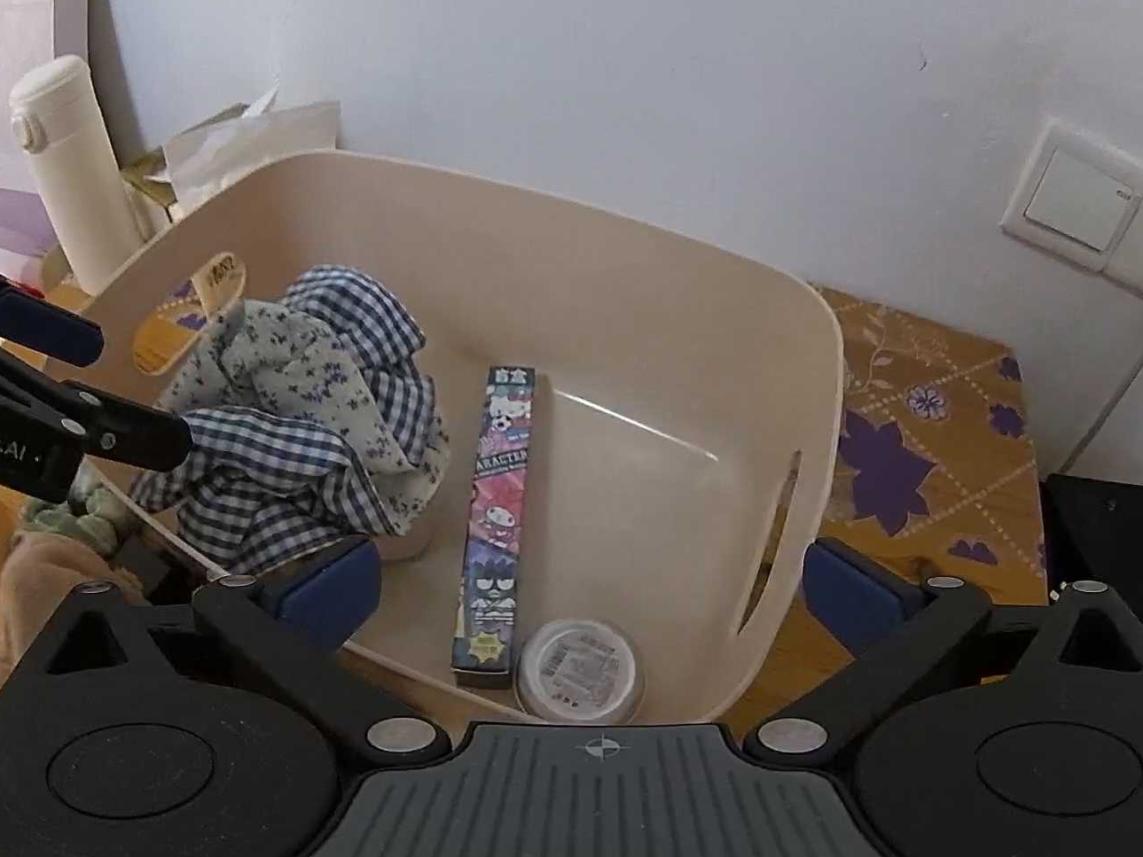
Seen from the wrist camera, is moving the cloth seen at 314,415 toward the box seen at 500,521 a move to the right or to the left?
right
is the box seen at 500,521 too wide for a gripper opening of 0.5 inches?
yep
